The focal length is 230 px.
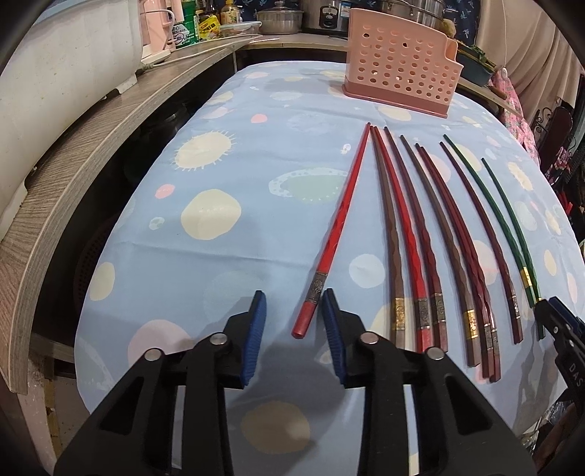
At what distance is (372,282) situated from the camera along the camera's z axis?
0.132m

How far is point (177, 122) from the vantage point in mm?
416

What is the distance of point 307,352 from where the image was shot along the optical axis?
11.1 centimetres

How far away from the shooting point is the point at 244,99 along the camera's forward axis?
27.4 centimetres

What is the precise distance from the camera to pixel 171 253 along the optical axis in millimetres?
143

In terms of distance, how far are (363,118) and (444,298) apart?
225 millimetres

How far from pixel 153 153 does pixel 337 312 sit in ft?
1.711

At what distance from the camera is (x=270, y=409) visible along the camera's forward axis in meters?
0.092

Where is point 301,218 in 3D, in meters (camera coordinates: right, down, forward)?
(0.006, -0.013, 0.159)

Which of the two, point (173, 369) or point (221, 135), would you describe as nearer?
point (173, 369)

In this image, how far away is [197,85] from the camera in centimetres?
43.2

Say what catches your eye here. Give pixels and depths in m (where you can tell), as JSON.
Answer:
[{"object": "bright red chopstick", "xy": [335, 234], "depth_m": 0.150}, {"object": "white appliance", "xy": [54, 73]}, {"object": "wooden counter", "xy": [91, 153]}, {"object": "blue spotted tablecloth", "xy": [226, 264], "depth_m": 0.139}, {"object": "pink perforated utensil holder", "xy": [400, 73], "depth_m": 0.233}]

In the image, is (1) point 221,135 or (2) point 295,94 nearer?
(1) point 221,135

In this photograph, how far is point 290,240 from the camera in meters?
0.149

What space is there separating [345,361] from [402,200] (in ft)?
0.457

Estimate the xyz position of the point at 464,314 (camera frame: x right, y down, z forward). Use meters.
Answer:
(0.117, 0.053, 0.114)

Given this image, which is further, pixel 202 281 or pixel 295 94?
pixel 295 94

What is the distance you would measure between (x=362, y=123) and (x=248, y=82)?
0.746 ft
